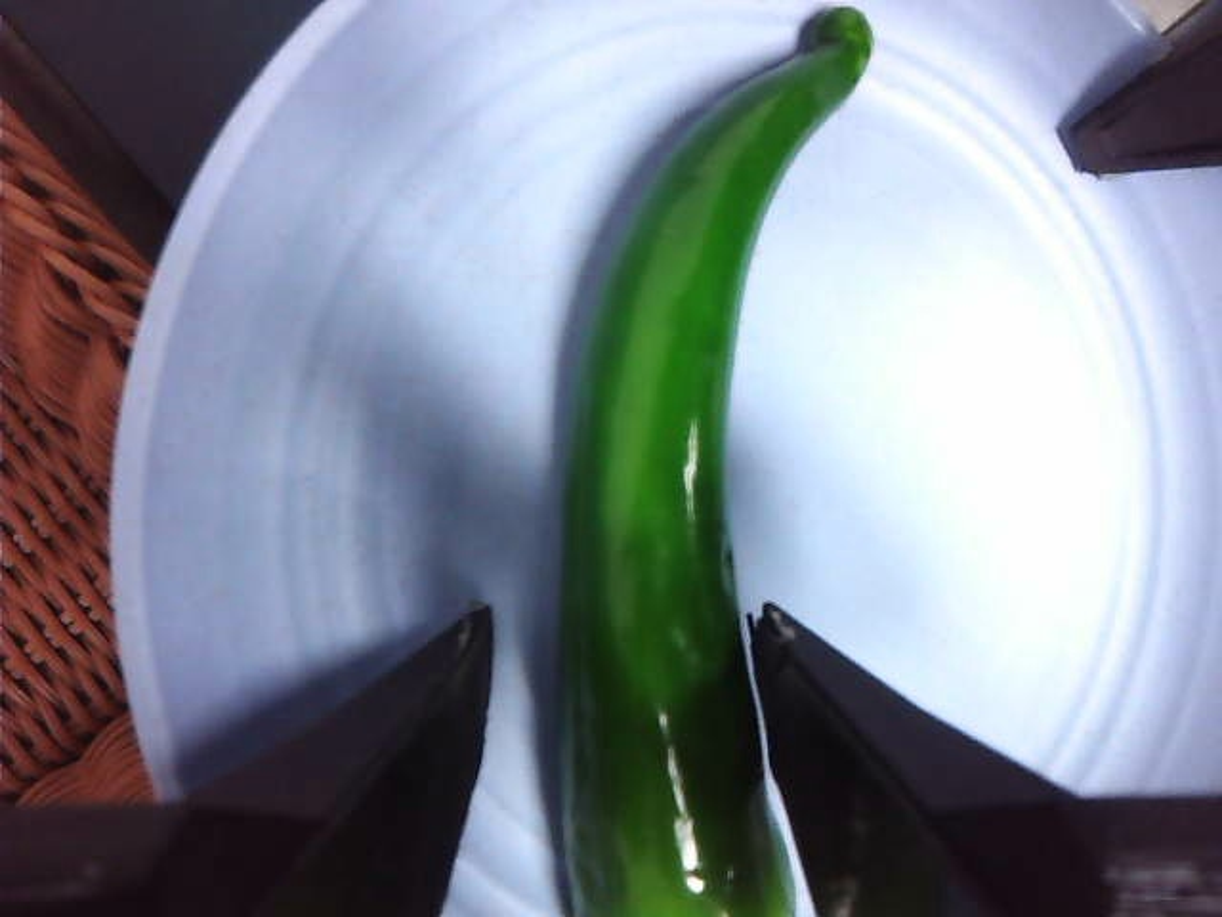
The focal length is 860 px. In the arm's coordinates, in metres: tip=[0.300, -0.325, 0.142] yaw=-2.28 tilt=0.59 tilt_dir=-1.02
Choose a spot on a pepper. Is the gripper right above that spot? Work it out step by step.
Pepper: pixel (659, 537)
Where the gripper would land: (632, 667)
Error right in the picture ≈ 0.004 m
Error up in the picture ≈ 0.019 m
Picture right, in the arm's axes = (cos(yaw), sin(yaw)) = (cos(-2.28), sin(-2.28)) = (-0.651, -0.759)
Picture up, in the arm's axes = (-sin(yaw), cos(yaw)) = (0.759, -0.651)
Move = error right * picture right + error up * picture up = 0.004 * (-0.651, -0.759) + 0.019 * (0.759, -0.651) = (0.012, -0.015) m
Goal = tip + move = (0.300, -0.325) + (0.012, -0.015) = (0.312, -0.340) m
Length of the move = sqrt(0.012^2 + (-0.015)^2) = 0.019 m
Lined up (within 0.02 m)? 0.019 < 0.02, so yes
